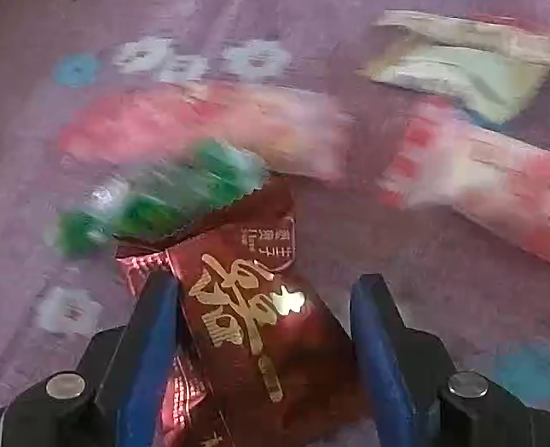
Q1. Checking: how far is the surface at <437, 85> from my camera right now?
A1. 16 cm.

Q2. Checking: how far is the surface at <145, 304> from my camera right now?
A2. 10 cm.

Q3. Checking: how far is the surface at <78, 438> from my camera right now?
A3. 7 cm.

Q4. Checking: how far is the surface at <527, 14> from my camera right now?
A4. 18 cm.

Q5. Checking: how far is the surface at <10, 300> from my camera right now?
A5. 15 cm.

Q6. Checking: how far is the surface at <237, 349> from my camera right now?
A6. 11 cm.

